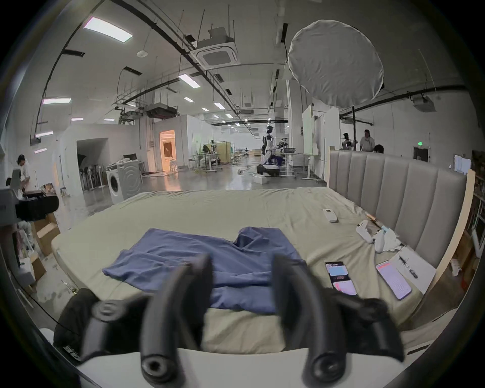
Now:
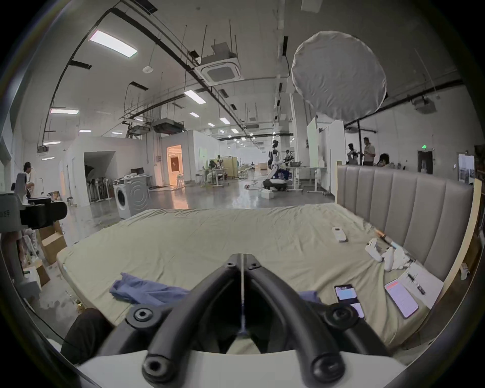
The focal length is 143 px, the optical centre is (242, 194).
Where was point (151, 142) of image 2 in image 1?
[144, 128]
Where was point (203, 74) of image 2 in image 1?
[198, 58]
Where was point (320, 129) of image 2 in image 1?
[316, 117]
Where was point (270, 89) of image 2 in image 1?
[266, 74]
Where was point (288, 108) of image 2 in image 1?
[284, 95]
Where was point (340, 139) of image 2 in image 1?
[335, 126]
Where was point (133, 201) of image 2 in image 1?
[126, 187]
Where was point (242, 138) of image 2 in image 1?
[237, 123]
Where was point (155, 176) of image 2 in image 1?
[148, 161]
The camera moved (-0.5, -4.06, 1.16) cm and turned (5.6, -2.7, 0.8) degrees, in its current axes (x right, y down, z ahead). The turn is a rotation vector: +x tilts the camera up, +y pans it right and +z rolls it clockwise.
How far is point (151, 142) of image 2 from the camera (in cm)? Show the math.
Same point in image 1: (144, 128)
Lens distortion: too large to triangulate
Depth by eye ≈ 655.9 cm
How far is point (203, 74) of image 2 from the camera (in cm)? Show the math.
Same point in image 1: (198, 58)
Lens distortion: too large to triangulate
Depth by eye ≈ 264.4 cm
